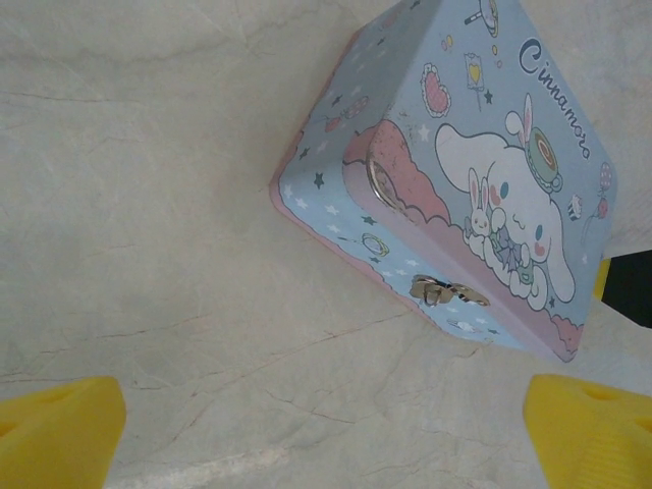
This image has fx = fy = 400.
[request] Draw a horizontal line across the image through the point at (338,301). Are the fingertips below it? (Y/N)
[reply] Y
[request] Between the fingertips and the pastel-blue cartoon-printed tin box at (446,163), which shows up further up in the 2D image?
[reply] the pastel-blue cartoon-printed tin box at (446,163)
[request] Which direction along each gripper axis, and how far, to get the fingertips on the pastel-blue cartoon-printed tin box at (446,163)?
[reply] right: 4.7 centimeters, up: 3.4 centimeters, forward: 8.1 centimeters
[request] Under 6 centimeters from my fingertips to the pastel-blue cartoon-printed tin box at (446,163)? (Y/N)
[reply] N
